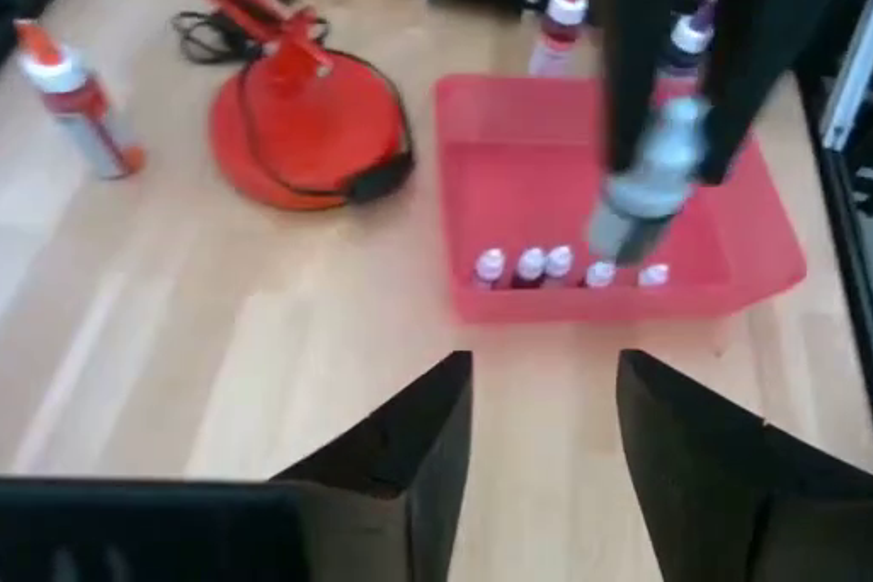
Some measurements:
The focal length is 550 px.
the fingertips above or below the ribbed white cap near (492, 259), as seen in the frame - below
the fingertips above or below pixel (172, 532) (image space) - above
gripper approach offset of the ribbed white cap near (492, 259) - 26.3 cm
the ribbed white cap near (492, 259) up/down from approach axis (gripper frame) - 5.9 cm down
